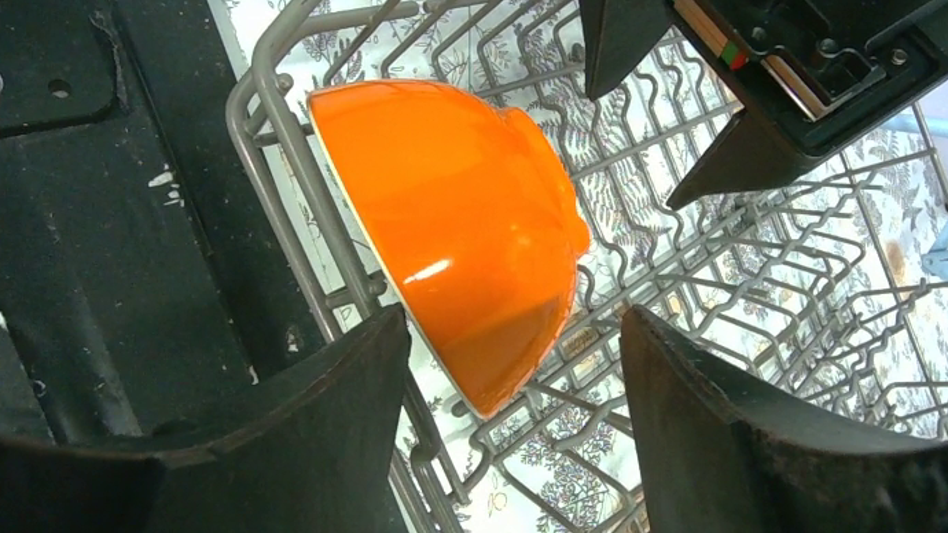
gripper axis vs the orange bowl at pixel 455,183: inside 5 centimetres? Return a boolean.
true
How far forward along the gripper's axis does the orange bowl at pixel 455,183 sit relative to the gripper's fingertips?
About 2.4 centimetres, forward only.
